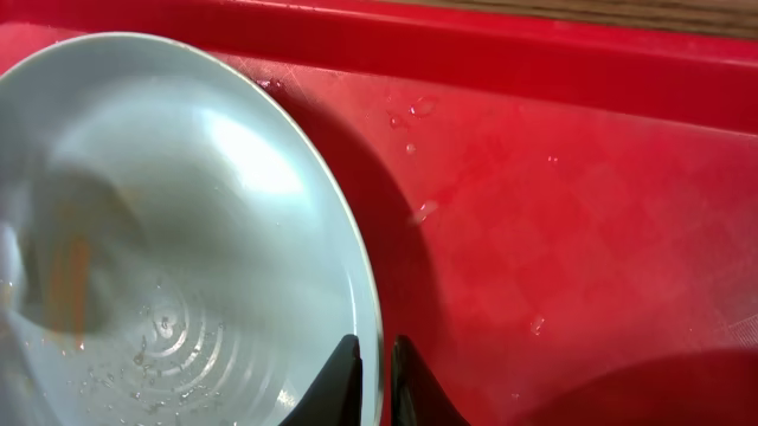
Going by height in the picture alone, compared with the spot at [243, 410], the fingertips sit higher.
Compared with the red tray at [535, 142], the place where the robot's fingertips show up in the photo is lower.
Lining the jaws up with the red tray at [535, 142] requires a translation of 4.4 cm right and 4.5 cm up.
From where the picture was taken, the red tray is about 10.5 cm away.
